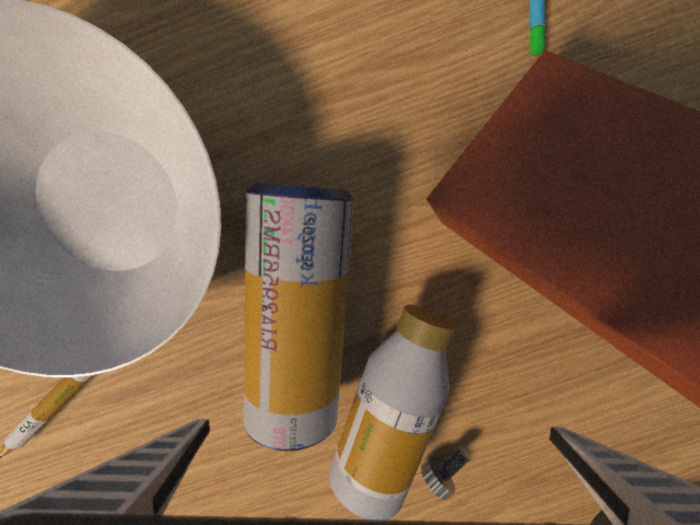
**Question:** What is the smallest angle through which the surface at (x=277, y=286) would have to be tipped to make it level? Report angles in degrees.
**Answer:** 14 deg.

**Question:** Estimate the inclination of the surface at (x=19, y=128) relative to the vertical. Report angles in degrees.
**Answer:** 47 deg.

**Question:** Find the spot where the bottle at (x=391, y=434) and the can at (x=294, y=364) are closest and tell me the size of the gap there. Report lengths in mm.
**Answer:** 7 millimeters.

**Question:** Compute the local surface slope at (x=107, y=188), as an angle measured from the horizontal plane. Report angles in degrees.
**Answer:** 0 deg.

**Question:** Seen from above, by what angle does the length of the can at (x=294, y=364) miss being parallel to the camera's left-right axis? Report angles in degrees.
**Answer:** 86 deg.

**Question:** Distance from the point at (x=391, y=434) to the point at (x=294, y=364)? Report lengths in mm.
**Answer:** 65 millimeters.

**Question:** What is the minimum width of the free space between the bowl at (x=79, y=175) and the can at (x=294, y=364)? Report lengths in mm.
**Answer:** 12 millimeters.

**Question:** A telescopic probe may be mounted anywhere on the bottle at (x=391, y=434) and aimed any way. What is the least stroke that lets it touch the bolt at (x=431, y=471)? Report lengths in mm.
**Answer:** 15 millimeters.

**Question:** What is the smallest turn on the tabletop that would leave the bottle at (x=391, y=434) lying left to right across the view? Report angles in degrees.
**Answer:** 73 deg.

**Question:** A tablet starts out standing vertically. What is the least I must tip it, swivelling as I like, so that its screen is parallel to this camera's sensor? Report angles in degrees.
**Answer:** 78 deg.

